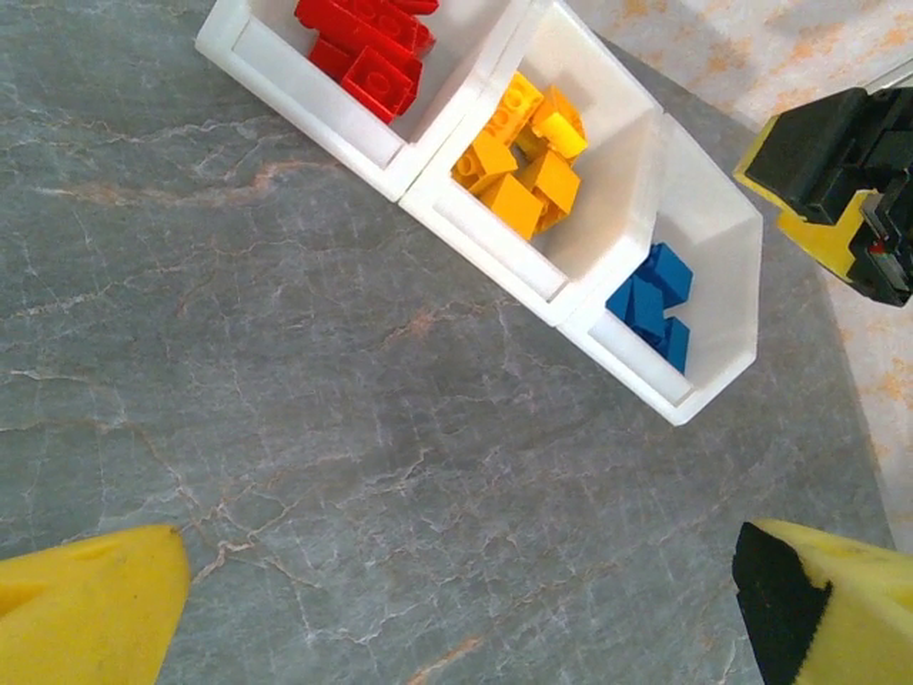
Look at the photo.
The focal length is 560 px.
The forward offset of the yellow lego seen at (515, 206) from the gripper's fingertips along the tool axis is 27.7 cm.
In this image, the yellow lego seen at (515, 206) sits on the gripper's right.
